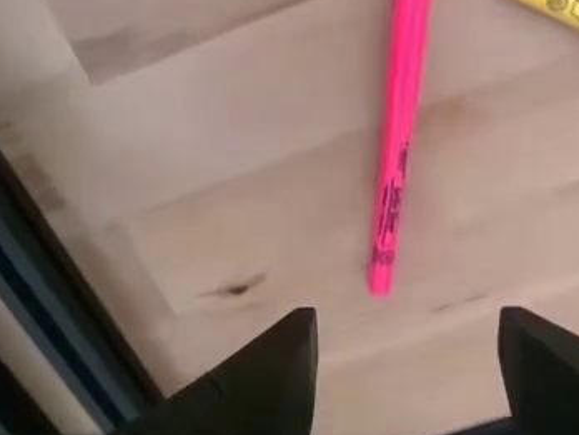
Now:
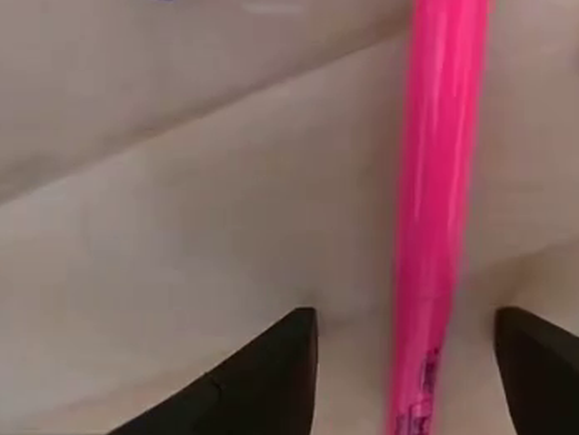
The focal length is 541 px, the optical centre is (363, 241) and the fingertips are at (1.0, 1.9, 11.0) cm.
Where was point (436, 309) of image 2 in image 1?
[409, 114]
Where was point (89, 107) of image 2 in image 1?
[216, 3]
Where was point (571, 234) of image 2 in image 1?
[479, 83]
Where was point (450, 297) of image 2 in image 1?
[412, 114]
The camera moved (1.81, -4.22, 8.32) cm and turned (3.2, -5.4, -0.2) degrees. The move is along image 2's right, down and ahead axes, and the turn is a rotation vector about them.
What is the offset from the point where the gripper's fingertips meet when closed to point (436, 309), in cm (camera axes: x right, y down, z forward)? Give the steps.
Same point in image 1: (409, 114)
Lens distortion: small
Corrected for the turn = (409, 114) rotated by (-3.2, 5.4, 0.2) degrees = (460, 144)
Shift in y = 144 − 309 = -165 px
Pixels from centre = 144 − 241 = -97 px
Depth = (focal length × move down − pixels from centre × move ahead) / shift = (541 × (-4.22) − (-97) × 8.32) / (-165) = (-2283.02 − (-807.04)) / (-165) = -1475.98 / (-165) = 8.9 cm
Right of the camera = (x − centre x) × depth / focal length = (436 − 363) × 8.9 / 541 = 1.2 cm
Down from the camera = (y − centre y) × depth / focal length = (309 − 241) × 8.9 / 541 = 1.1 cm
From the fingertips = (right, down, depth) − fingertips = (1.2, 1.1, 8.9) − (1.0, 1.9, 11.0) = (0.2, -0.8, -2.1) cm
Between the fingers? maybe
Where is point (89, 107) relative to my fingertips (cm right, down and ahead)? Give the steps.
Same point in image 1: (216, 3)
Lens distortion: small
Corrected for the turn = (216, 3) rotated by (-3.2, 5.4, 0.2) degrees = (273, 42)
Shift in x = 273 − 89 = 184 px
Pixels from centre = 273 − 363 = -90 px
Depth = (focal length × move right − pixels from centre × move ahead) / shift = (541 × 1.81 − (-90) × 8.32) / 184 = (979.21 − (-748.8)) / 184 = 1728.01 / 184 = 9.4 cm
Right of the camera = (x − centre x) × depth / focal length = (89 − 363) × 9.4 / 541 = -4.8 cm
Down from the camera = (y − centre y) × depth / focal length = (107 − 241) × 9.4 / 541 = -2.3 cm
From the fingertips = (right, down, depth) − fingertips = (-4.8, -2.3, 9.4) − (1.0, 1.9, 11.0) = (-5.8, -4.2, -1.6) cm
Between the fingers? no
